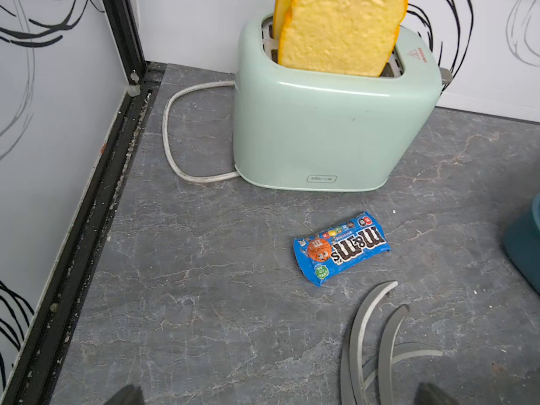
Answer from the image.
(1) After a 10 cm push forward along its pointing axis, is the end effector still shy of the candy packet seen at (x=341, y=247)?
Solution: Yes.
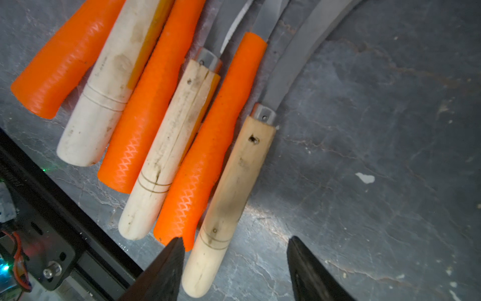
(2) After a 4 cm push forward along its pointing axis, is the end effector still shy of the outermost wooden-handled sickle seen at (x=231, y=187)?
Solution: No.
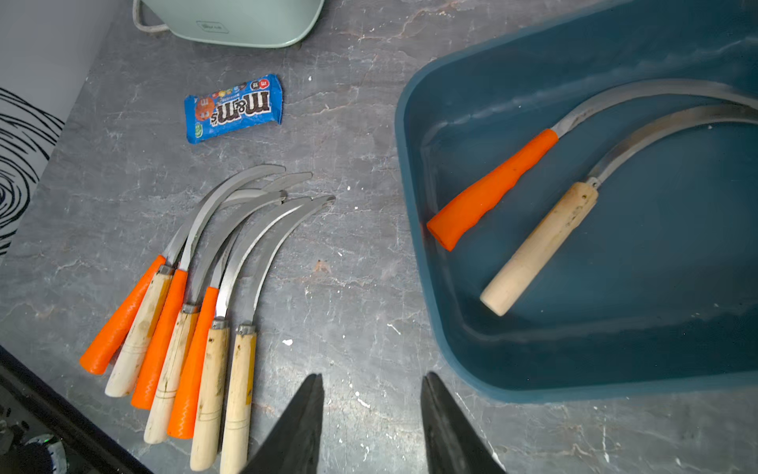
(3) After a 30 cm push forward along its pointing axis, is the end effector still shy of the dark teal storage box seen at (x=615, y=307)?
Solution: No.
